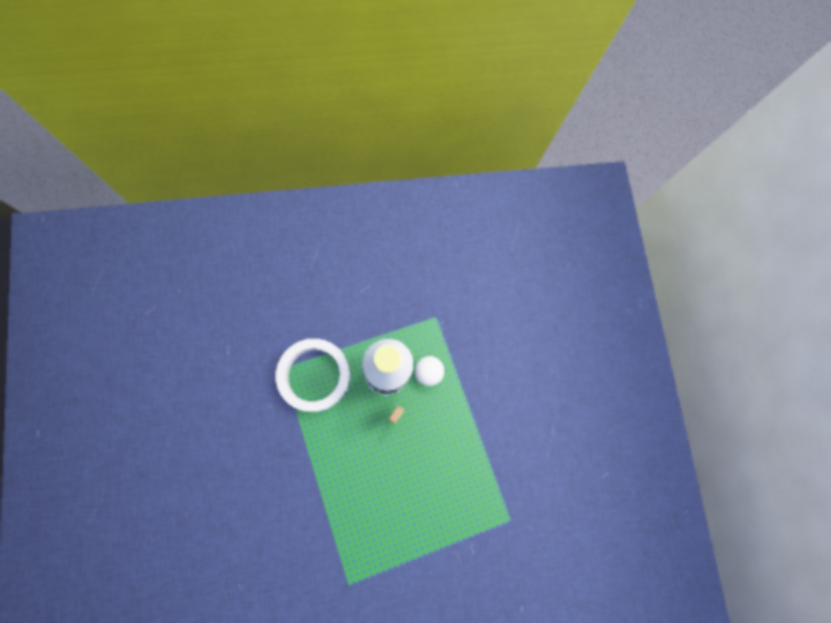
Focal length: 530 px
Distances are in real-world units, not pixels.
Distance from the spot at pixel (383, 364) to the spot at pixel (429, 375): 147mm
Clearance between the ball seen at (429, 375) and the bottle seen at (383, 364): 10mm
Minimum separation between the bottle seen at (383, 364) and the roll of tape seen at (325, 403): 22mm
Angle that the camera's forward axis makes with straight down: 13 degrees
